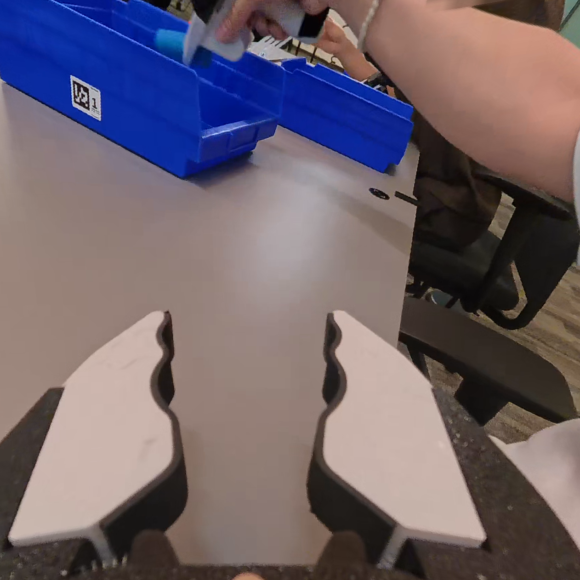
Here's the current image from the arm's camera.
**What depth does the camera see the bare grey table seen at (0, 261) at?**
0.235 metres

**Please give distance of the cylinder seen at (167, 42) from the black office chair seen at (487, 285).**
0.971 metres

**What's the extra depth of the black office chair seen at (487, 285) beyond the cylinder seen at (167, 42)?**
0.626 metres

